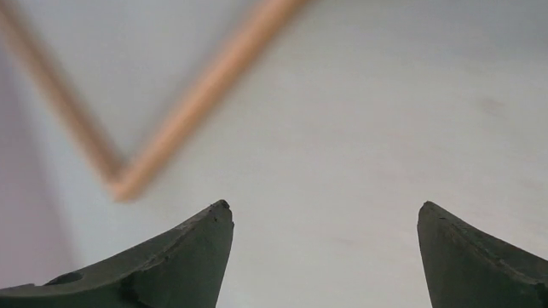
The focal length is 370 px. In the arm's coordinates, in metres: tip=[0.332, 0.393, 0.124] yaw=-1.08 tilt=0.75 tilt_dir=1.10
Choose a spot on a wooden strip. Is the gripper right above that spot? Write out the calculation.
Wooden strip: pixel (236, 52)
Where the gripper would land: (403, 151)
Error right in the picture ≈ -0.116 m
Error up in the picture ≈ 0.062 m
Picture right, in the arm's axes = (cos(yaw), sin(yaw)) = (cos(-1.08), sin(-1.08)) = (0.471, -0.882)
Picture up, in the arm's axes = (-sin(yaw), cos(yaw)) = (0.882, 0.471)
Move = error right × picture right + error up × picture up = -0.116 × (0.471, -0.882) + 0.062 × (0.882, 0.471) = (0.000, 0.132) m
New position = tip + move = (0.332, 0.393) + (0.000, 0.132) = (0.332, 0.525) m
Distance to move = √(0.000² + 0.132²) = 0.132 m
Lined up (within 0.02 m)? 0.132 ≥ 0.02, so no
